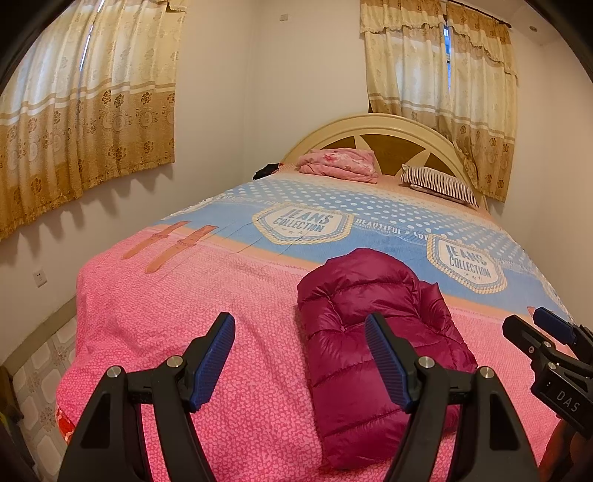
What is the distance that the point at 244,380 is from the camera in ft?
0.885

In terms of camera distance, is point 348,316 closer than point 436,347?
No

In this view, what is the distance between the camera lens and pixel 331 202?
38.02 inches

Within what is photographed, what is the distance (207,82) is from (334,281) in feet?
6.496

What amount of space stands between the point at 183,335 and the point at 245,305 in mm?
122

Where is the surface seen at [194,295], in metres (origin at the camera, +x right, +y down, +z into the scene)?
(-0.205, 0.078, 0.409)

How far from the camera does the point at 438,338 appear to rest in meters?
0.243

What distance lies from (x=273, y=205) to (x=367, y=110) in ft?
4.719

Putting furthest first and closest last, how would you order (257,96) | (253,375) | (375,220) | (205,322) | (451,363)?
(257,96) → (375,220) → (205,322) → (253,375) → (451,363)

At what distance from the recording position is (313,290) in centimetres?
34.1

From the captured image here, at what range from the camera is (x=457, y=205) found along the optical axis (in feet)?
4.201

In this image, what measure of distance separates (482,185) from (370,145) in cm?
104.2

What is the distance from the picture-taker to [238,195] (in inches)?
38.50

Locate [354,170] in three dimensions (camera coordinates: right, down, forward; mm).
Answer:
(376, -573, 1439)

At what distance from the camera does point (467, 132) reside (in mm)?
1303

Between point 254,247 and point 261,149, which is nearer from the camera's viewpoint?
point 254,247

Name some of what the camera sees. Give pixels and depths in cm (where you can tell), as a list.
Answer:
- headboard (374, 128): 161.2 cm
- curtains (85, 111)
- folded jacket (346, 352): 24.2 cm

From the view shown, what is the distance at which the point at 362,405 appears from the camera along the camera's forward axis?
186mm
